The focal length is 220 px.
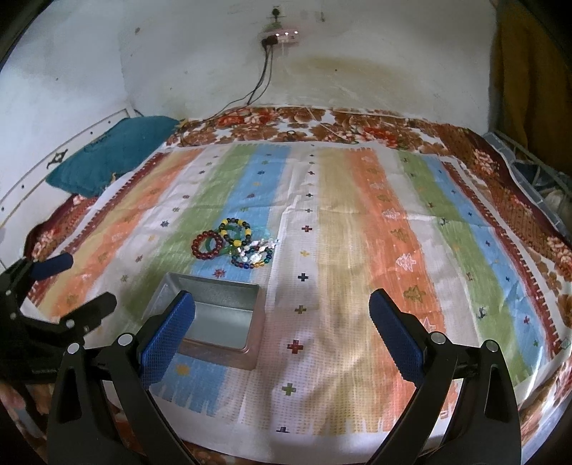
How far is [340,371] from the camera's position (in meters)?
0.23

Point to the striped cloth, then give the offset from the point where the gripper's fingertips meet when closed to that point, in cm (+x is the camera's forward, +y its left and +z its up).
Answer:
(358,250), offset (25.0, -12.9, 0.6)

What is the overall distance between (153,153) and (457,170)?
128.8 centimetres

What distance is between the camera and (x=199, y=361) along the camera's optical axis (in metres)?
0.24

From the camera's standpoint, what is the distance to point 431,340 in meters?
0.06

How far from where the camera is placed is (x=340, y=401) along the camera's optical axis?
195mm

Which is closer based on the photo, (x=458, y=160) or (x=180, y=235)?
(x=180, y=235)

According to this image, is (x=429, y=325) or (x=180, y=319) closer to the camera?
(x=180, y=319)

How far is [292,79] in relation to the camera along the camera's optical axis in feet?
2.74

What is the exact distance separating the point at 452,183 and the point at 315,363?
70.3 cm

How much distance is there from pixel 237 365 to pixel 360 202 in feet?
1.36

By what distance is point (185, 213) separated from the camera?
0.49m

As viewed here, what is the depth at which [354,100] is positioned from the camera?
0.86 m

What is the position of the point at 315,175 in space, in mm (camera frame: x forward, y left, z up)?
(579, -80, 160)

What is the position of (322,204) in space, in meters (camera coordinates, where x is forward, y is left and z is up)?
(0.477, -0.081, 0.065)

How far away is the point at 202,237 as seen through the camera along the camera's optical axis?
42.2 cm

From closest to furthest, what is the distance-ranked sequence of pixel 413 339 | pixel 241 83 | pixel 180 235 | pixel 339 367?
1. pixel 413 339
2. pixel 339 367
3. pixel 180 235
4. pixel 241 83

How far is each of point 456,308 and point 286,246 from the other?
0.33 m
